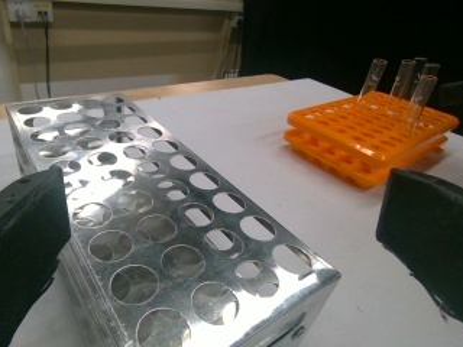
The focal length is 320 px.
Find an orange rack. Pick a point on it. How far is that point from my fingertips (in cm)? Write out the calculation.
Where the fingertips would meet: pixel (217, 179), depth ≈ 11.2 cm
Orange rack: pixel (352, 135), depth ≈ 34.9 cm
Forward = object depth - fingertip depth = 34.9 - 11.2 = 23.7 cm
Right of the fingertips ≈ 17.2 cm
Down from the fingertips ≈ -4.5 cm
Distance = sqrt(forward^2 + right^2 + down^2) = sqrt(23.7^2 + 17.2^2 + (-4.5)^2) = 29.6 cm
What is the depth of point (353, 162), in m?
0.348
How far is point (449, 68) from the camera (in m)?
0.931
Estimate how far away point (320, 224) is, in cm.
28.9
